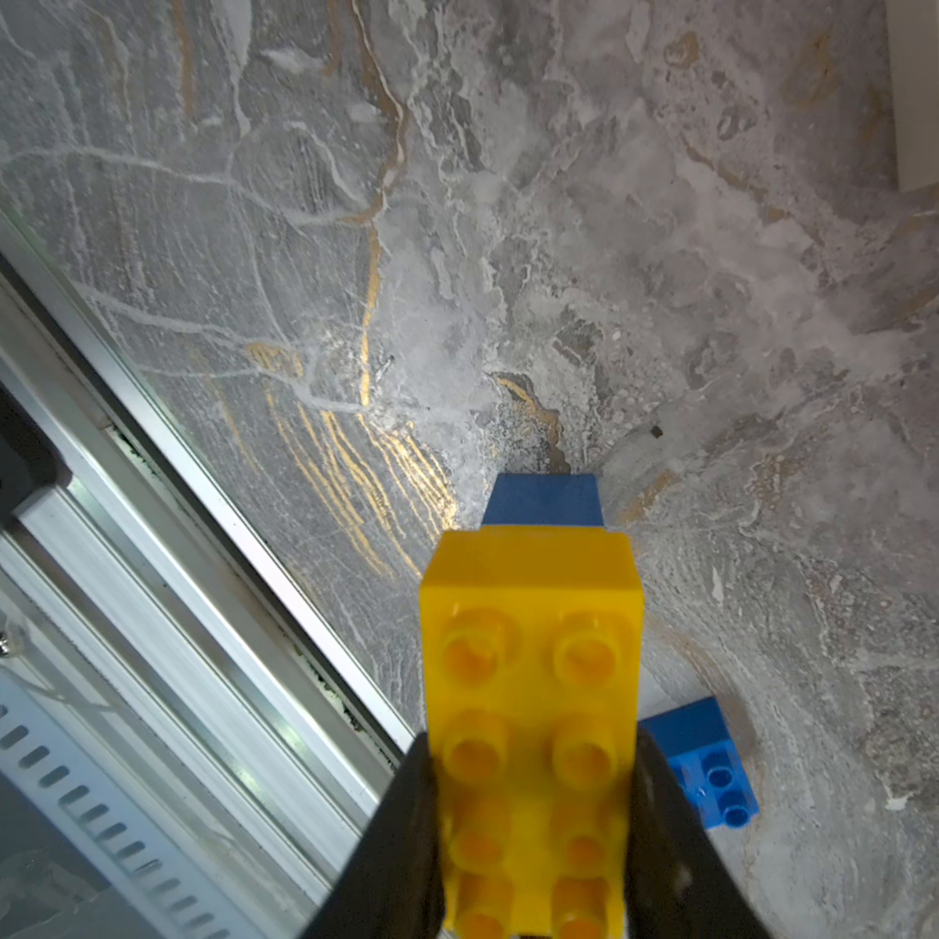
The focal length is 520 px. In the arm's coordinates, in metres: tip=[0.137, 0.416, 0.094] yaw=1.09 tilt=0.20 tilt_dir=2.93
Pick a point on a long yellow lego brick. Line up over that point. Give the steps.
Long yellow lego brick: pixel (529, 650)
Where the gripper would land: (541, 762)
Gap right in the picture: about -0.001 m
Gap up in the picture: about 0.032 m
Picture right, in the arm's axes = (cos(yaw), sin(yaw)) = (cos(1.09), sin(1.09)) = (0.462, 0.887)
Picture up, in the arm's axes = (-sin(yaw), cos(yaw)) = (-0.887, 0.462)
Move = gap right * picture right + gap up * picture up = -0.001 * (0.462, 0.887) + 0.032 * (-0.887, 0.462) = (-0.029, 0.014) m
Goal = tip + move = (0.137, 0.416) + (-0.029, 0.014) = (0.108, 0.430) m
Length of the move = sqrt((-0.029)^2 + 0.014^2) = 0.032 m
Lined up already (within 0.02 m)? 0.032 >= 0.02, so no
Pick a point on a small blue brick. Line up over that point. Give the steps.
Small blue brick: pixel (705, 764)
Where the gripper would land: (541, 762)
Gap right in the picture: about 0.052 m
Gap up in the picture: about -0.062 m
Picture right, in the arm's axes = (cos(yaw), sin(yaw)) = (cos(1.09), sin(1.09)) = (0.462, 0.887)
Picture up, in the arm's axes = (-sin(yaw), cos(yaw)) = (-0.887, 0.462)
Move = gap right * picture right + gap up * picture up = 0.052 * (0.462, 0.887) + (-0.062) * (-0.887, 0.462) = (0.079, 0.017) m
Goal = tip + move = (0.137, 0.416) + (0.079, 0.017) = (0.216, 0.433) m
Length of the move = sqrt(0.079^2 + 0.017^2) = 0.081 m
Lined up already (within 0.02 m)? 0.081 >= 0.02, so no
